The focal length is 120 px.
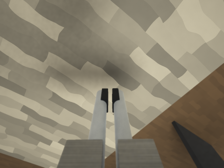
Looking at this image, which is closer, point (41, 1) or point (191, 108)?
point (41, 1)

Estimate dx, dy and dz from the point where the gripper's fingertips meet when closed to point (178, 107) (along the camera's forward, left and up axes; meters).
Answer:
(0.974, -0.631, -0.208)

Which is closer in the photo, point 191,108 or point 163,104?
point 163,104

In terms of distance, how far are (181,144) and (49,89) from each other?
165.3 cm

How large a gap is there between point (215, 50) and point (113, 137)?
24.2 centimetres

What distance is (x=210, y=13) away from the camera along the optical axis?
15.0 centimetres

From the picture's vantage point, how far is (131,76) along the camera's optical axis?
7.57 inches

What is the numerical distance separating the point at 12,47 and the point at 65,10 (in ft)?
0.320

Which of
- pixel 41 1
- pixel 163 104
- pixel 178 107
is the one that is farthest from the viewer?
pixel 178 107

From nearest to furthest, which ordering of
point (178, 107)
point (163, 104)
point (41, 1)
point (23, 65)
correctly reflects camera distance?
1. point (41, 1)
2. point (23, 65)
3. point (163, 104)
4. point (178, 107)

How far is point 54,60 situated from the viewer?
0.591 feet

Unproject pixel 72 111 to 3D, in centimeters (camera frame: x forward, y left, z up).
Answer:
(22.8, 7.6, -5.2)

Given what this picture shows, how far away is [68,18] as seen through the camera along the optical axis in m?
0.153

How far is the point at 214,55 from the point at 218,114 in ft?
4.526

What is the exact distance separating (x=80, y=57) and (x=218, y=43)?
0.200 metres

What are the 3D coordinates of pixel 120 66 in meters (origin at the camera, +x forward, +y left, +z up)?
(0.184, -0.013, 0.028)

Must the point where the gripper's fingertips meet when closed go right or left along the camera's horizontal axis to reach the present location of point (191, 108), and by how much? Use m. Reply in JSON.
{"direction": "right", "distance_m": 0.765}

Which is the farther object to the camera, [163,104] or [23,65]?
[163,104]

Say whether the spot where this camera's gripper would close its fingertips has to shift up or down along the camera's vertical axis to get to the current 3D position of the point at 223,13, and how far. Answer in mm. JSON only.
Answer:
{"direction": "up", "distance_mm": 103}

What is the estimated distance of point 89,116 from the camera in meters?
0.233

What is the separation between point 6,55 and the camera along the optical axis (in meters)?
0.176

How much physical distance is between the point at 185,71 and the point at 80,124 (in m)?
0.218

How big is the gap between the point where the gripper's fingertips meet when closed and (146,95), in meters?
0.091

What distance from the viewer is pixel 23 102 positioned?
8.59 inches

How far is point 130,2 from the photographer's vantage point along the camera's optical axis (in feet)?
0.474

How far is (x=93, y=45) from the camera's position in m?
0.169

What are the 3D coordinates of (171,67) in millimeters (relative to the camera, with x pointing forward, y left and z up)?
(185, -92, 25)
